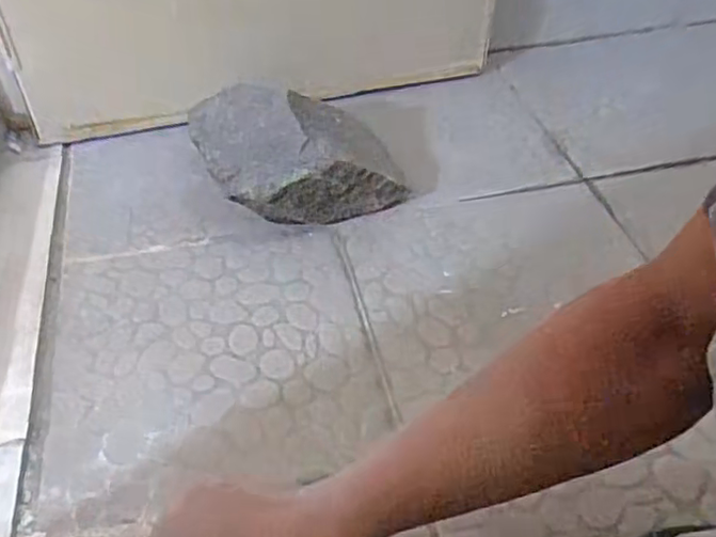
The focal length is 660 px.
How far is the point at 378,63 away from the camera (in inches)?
43.72

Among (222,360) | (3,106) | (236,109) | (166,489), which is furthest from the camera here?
(3,106)

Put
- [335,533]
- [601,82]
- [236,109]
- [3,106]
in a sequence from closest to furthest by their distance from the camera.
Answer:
[335,533] < [236,109] < [3,106] < [601,82]

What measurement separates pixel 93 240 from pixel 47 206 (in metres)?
0.07

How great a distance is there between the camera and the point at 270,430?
555mm

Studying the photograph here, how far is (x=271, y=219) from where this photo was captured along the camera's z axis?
0.71 metres

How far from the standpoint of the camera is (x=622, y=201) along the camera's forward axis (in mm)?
746

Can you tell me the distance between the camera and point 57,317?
2.048 ft

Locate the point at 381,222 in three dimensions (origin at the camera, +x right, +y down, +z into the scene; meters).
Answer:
(0.025, -0.051, 0.733)

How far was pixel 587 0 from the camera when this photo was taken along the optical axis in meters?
1.04

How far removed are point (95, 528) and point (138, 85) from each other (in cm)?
59.2

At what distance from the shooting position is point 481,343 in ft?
2.04

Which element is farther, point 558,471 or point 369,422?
point 369,422

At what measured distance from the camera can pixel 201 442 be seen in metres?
0.55

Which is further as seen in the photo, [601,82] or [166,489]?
[601,82]

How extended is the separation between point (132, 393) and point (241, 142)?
263mm

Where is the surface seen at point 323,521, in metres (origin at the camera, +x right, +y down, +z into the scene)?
(-0.020, 0.140, 0.375)

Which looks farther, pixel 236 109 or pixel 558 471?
pixel 236 109

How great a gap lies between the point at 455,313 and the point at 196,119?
1.075 feet

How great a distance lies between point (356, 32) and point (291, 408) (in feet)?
2.16

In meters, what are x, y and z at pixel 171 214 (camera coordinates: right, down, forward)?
(-0.211, -0.061, 0.733)

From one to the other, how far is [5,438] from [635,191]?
26.74 inches

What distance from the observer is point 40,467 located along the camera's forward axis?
0.53 m
